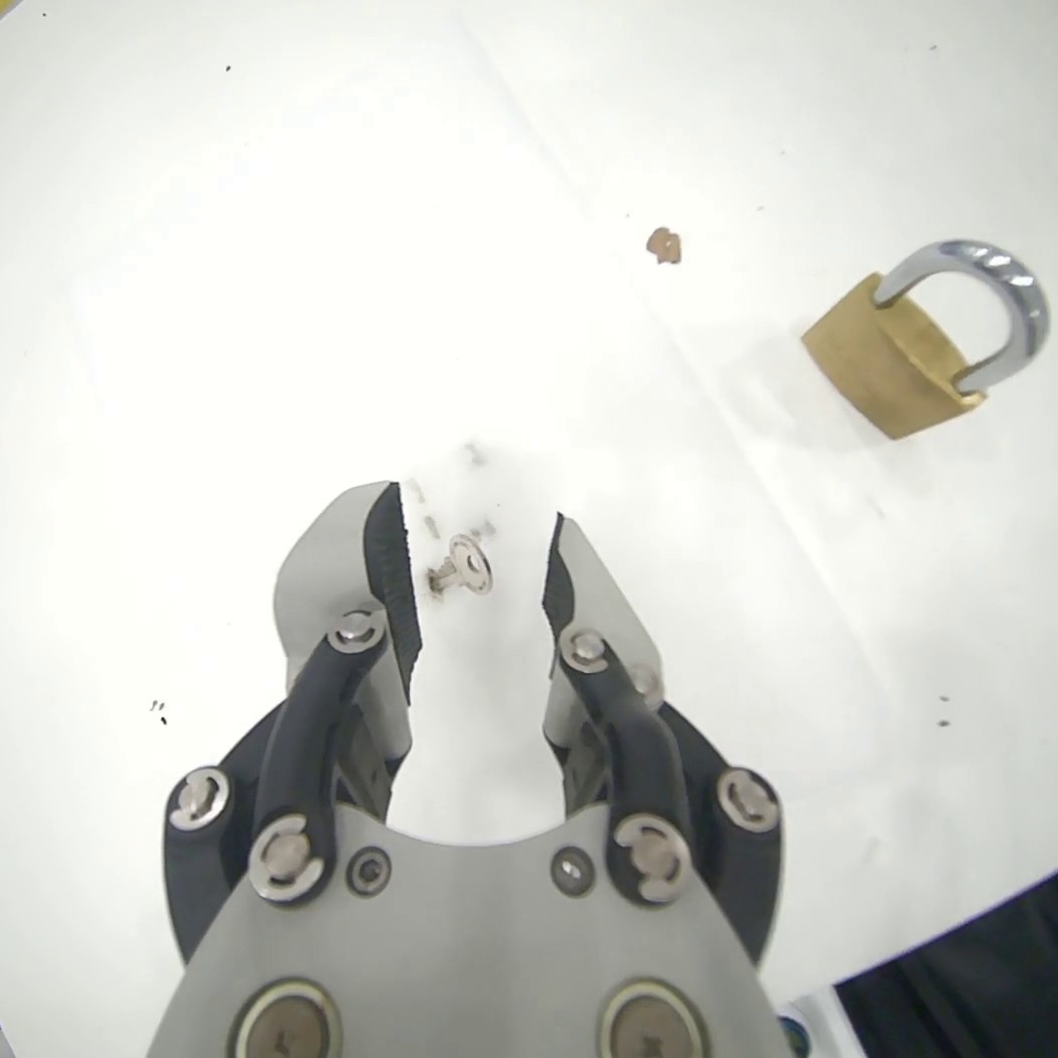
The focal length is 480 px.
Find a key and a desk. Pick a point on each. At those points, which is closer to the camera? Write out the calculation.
Key: pixel (459, 571), depth ≈ 16.6 cm
Desk: pixel (183, 302), depth ≈ 19.1 cm
Depths: 16.6 < 19.1
Answer: key
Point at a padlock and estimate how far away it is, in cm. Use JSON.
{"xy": [904, 363], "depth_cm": 12.3}
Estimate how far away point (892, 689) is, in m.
0.144
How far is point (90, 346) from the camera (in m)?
0.197
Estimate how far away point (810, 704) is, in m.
0.147
